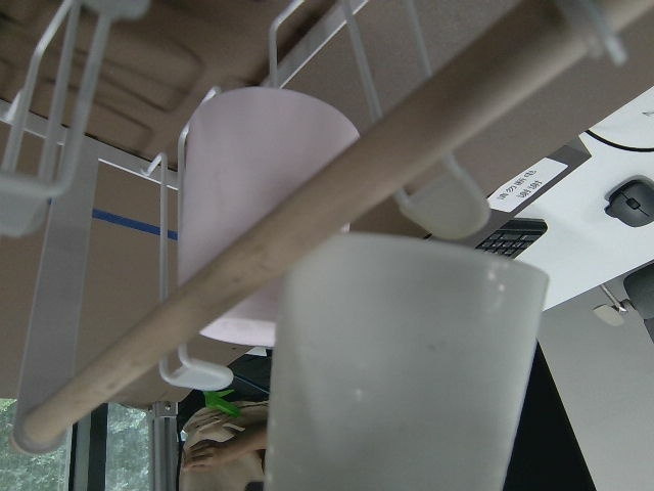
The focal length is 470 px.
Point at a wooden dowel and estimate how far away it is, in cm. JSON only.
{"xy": [529, 46], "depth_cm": 7.7}
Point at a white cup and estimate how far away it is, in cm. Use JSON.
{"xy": [405, 348], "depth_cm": 10.2}
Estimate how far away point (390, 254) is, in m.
0.102
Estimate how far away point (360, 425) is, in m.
0.104
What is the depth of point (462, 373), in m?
0.104
